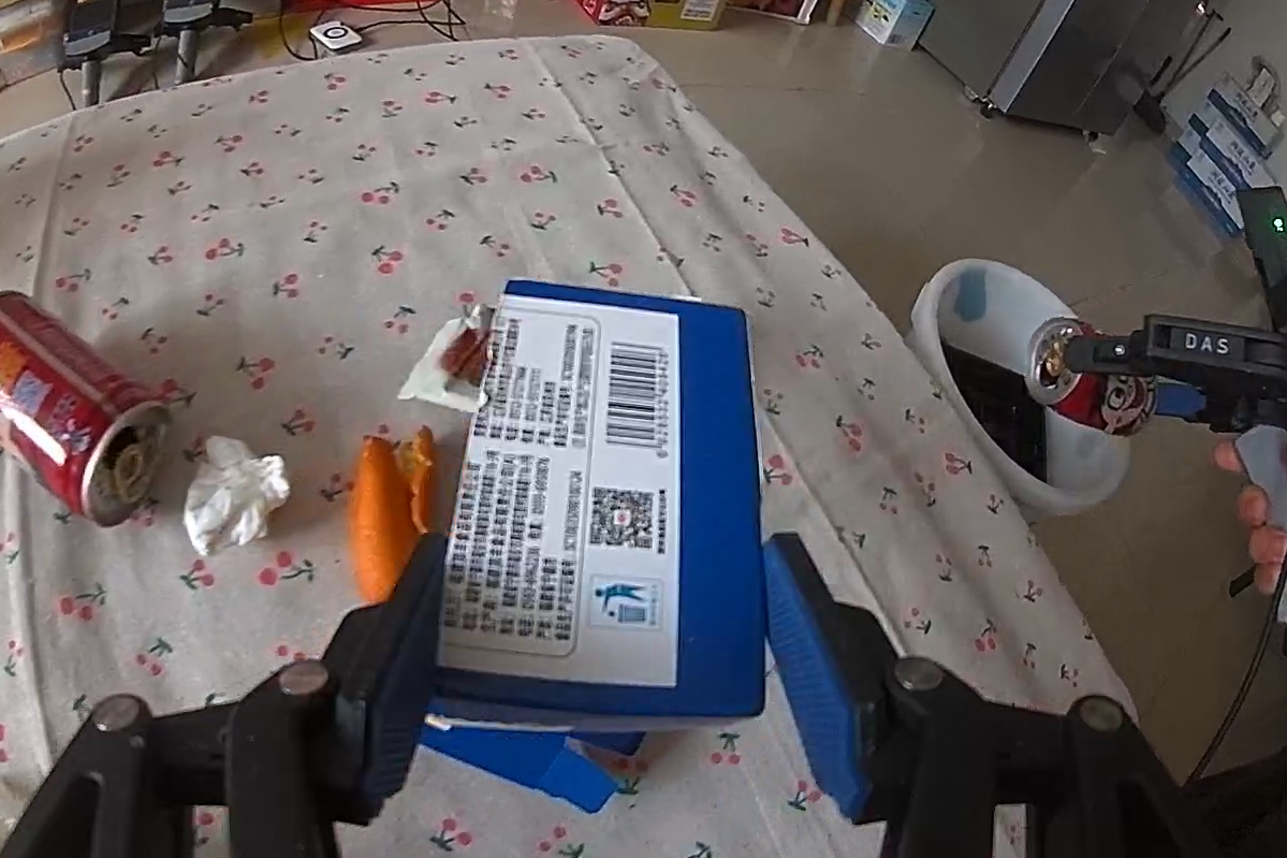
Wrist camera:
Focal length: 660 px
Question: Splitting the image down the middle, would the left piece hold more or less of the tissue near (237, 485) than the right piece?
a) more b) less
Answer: a)

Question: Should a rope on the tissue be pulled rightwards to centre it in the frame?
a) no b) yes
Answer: b)

